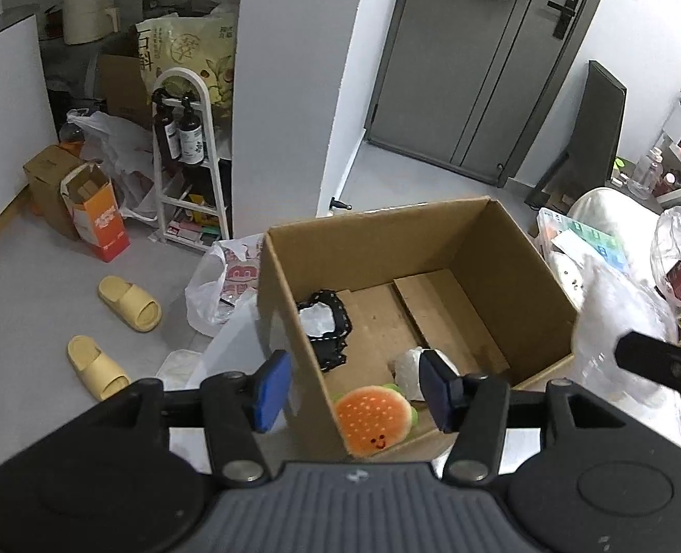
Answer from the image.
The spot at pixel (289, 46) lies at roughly 69.1 centimeters from the camera.
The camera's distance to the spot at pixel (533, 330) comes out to 29.3 centimeters.
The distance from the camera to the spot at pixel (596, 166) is 123.1 centimeters.
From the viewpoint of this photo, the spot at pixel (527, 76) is 137.6 centimeters away.
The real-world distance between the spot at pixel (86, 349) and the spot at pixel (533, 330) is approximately 107.6 centimeters.
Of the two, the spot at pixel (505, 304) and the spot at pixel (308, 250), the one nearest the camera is the spot at pixel (308, 250).
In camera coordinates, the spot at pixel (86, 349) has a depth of 89.6 centimeters.
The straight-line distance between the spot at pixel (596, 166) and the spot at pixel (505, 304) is 133.3 centimeters.
